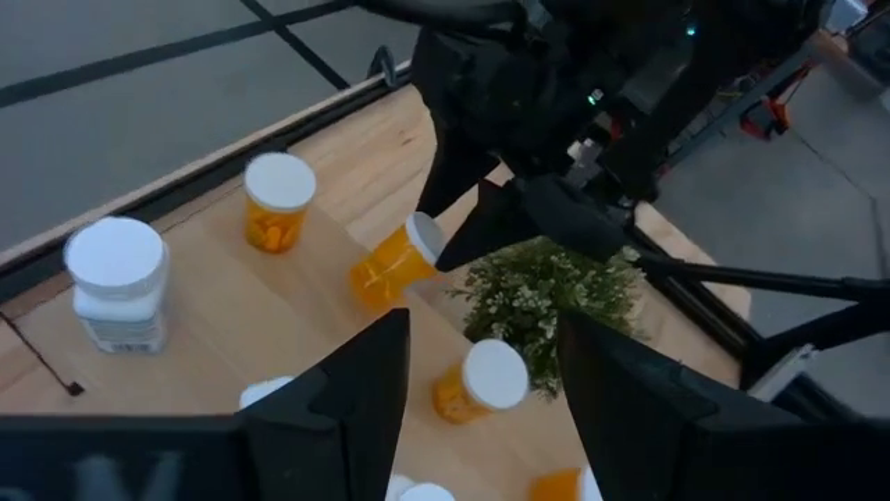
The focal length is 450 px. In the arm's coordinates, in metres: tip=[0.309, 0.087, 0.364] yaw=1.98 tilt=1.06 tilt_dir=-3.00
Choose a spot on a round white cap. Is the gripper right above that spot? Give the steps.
Round white cap: at (116, 252)
Going straight down, the gripper lands at: (307, 490)
Error right in the picture ≈ -0.125 m
Error up in the picture ≈ 0.082 m
Picture right, in the arm's axes = (cos(yaw), sin(yaw)) = (cos(1.98), sin(1.98)) = (-0.398, 0.917)
Picture up, in the arm's axes = (-sin(yaw), cos(yaw)) = (-0.917, -0.398)
Move = error right × picture right + error up × picture up = -0.125 × (-0.398, 0.917) + 0.082 × (-0.917, -0.398) = (-0.025, -0.147) m
Goal = tip + move = (0.309, 0.087) + (-0.025, -0.147) = (0.284, -0.060) m
Length of the move = √((-0.025)² + (-0.147)²) = 0.149 m
Lined up (within 0.02 m)? 0.149 ≥ 0.02, so no
